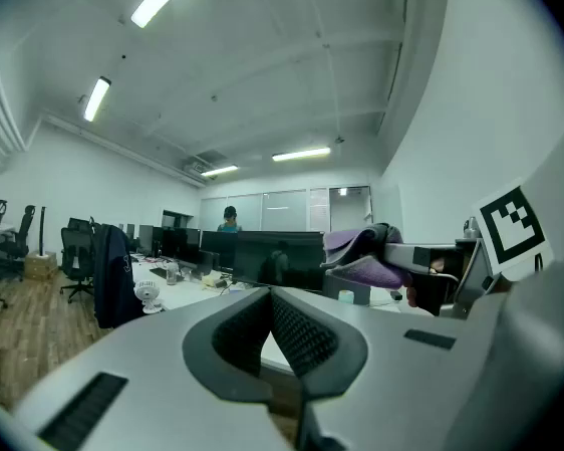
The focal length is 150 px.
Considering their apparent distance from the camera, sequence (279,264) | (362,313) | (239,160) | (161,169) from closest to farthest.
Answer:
(362,313), (279,264), (161,169), (239,160)

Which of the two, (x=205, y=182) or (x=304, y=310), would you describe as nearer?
(x=304, y=310)

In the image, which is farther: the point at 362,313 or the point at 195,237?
the point at 195,237

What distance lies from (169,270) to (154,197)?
13.563ft

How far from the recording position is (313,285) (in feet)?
3.128

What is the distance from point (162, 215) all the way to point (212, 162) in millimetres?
2484

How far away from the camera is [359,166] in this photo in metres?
3.475

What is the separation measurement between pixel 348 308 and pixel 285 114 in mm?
3683

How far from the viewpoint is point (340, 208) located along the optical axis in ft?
12.481

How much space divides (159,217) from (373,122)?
6.637 meters

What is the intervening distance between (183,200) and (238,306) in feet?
19.472

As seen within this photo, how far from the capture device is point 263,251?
1089 mm

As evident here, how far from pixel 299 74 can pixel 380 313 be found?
3.138 metres

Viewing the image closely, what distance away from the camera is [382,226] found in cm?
20.7

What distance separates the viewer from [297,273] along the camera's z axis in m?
0.992

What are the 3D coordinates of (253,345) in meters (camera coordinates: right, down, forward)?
(-0.017, 0.080, 0.087)

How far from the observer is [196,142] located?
11.475 feet

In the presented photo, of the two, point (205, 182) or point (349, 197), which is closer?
point (349, 197)

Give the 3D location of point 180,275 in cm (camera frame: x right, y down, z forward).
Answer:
(-102.6, 53.2, 133.6)

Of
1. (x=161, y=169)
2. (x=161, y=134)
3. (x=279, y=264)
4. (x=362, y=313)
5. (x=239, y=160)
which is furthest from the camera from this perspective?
(x=239, y=160)

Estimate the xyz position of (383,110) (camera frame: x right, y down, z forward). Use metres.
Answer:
(2.167, -2.308, 2.350)

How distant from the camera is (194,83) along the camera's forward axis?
177.4 cm

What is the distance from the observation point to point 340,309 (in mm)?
74
